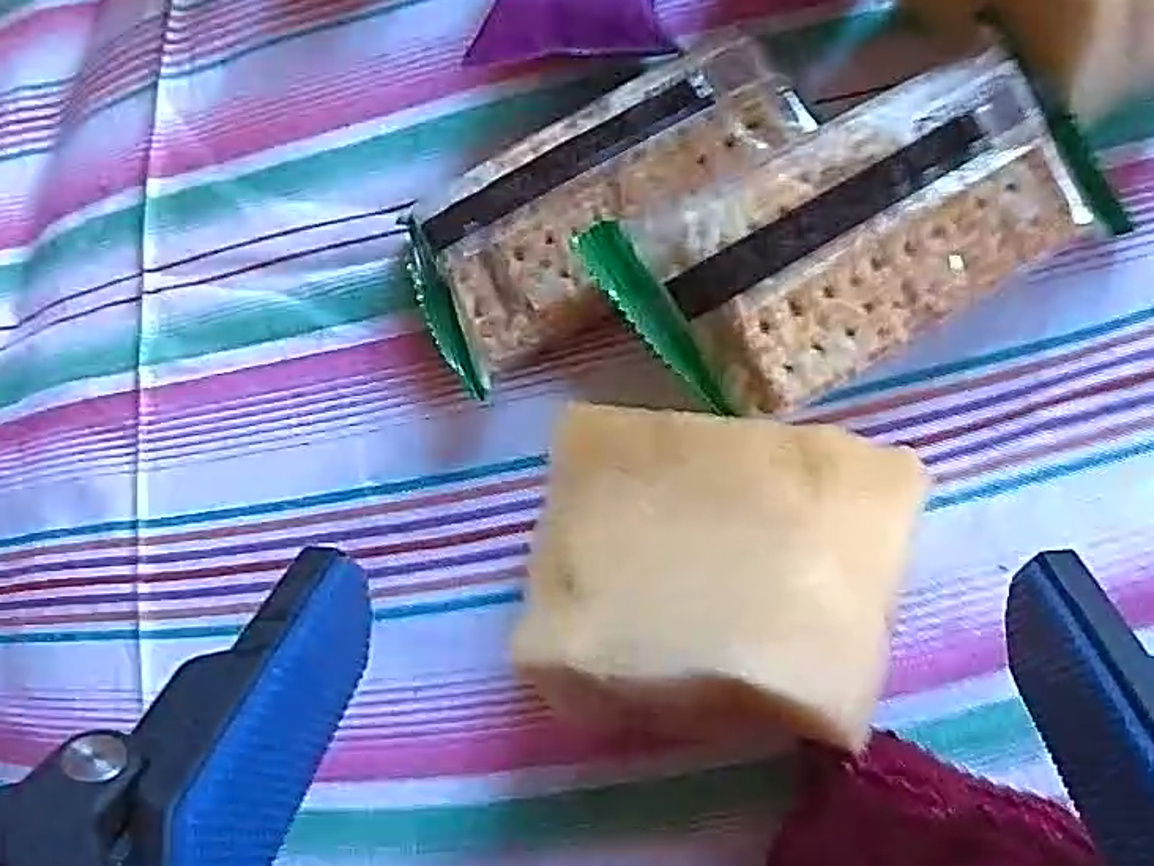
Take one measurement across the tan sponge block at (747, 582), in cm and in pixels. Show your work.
Actual size ≈ 6.9 cm
Edges: (533, 539), (895, 613)
Size in the image = √((895 − 533)² + (613 − 539)²) = 369 px
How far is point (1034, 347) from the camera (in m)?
0.210
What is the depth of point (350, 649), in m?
0.110
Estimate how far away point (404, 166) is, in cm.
25.7
